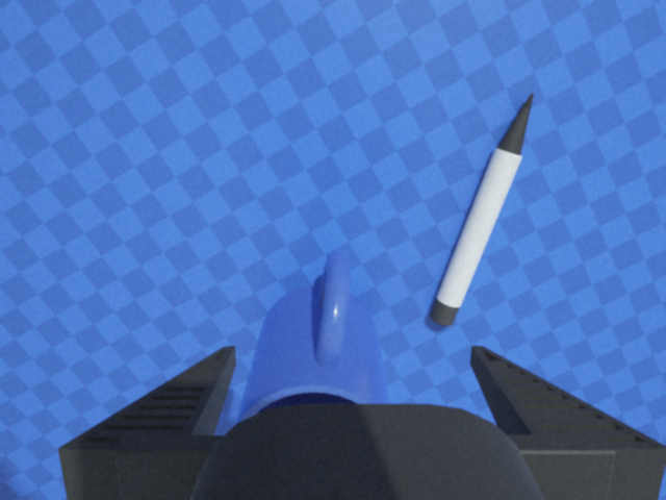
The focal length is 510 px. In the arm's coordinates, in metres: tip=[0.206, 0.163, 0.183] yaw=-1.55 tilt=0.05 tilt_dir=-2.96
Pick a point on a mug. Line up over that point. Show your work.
Mug: at (299, 357)
Going straight down, the gripper lands at: (344, 247)
Error right in the picture ≈ -0.020 m
Error up in the picture ≈ -0.023 m
Picture right, in the arm's axes = (cos(yaw), sin(yaw)) = (cos(-1.55), sin(-1.55)) = (0.021, -1.000)
Picture up, in the arm's axes = (-sin(yaw), cos(yaw)) = (1.000, 0.021)
Move = error right × picture right + error up × picture up = -0.020 × (0.021, -1.000) + (-0.023) × (1.000, 0.021) = (-0.023, 0.020) m
Goal = tip + move = (0.206, 0.163) + (-0.023, 0.020) = (0.183, 0.183) m
Length of the move = √((-0.023)² + 0.020²) = 0.030 m
Lined up before moving (within 0.02 m)? 0.030 ≥ 0.02, so no
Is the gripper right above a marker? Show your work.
Marker: at (481, 220)
Going straight down, the gripper lands at: (344, 247)
Error right in the picture ≈ 0.067 m
Error up in the picture ≈ 0.019 m
Picture right, in the arm's axes = (cos(yaw), sin(yaw)) = (cos(-1.55), sin(-1.55)) = (0.021, -1.000)
Picture up, in the arm's axes = (-sin(yaw), cos(yaw)) = (1.000, 0.021)
Move = error right × picture right + error up × picture up = 0.067 × (0.021, -1.000) + 0.019 × (1.000, 0.021) = (0.020, -0.067) m
Goal = tip + move = (0.206, 0.163) + (0.020, -0.067) = (0.226, 0.096) m
Length of the move = √(0.020² + (-0.067)²) = 0.070 m
Lined up (within 0.02 m)? 0.070 ≥ 0.02, so no
